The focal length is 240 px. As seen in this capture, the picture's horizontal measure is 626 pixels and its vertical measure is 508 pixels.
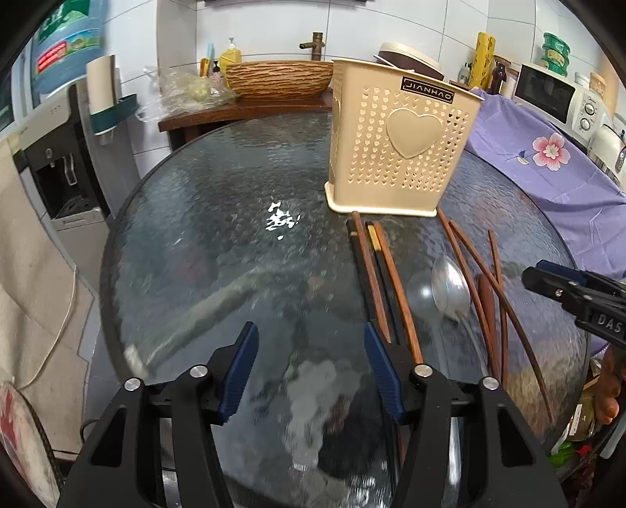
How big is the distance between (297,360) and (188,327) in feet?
0.278

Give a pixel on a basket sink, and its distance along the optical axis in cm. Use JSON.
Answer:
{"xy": [278, 78], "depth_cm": 56.0}

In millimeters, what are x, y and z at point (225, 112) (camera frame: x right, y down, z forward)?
(-265, -457, 588)

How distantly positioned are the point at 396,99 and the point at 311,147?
241mm

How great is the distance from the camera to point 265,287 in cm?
18.6

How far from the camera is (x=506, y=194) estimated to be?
359 millimetres

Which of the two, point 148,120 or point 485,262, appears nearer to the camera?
point 485,262

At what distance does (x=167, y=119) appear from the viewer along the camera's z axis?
559mm

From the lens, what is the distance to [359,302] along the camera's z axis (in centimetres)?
18.2

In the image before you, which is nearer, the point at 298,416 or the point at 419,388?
the point at 419,388

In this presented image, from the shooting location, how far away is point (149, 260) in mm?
196

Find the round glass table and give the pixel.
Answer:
[219,219]

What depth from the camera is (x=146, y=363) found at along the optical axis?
133mm

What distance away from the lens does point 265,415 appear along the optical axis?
4.85 inches

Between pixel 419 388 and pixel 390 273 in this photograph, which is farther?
pixel 390 273

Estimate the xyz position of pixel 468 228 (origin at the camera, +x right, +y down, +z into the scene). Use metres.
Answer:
(0.198, -0.044, 0.258)

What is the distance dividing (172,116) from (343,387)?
84.4cm

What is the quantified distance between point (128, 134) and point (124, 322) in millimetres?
854

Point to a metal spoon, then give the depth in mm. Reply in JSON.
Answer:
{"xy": [450, 289], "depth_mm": 171}

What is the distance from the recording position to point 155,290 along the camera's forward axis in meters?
0.175

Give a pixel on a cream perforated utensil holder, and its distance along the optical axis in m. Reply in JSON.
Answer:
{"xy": [403, 151], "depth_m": 0.197}

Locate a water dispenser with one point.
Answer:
[67,129]
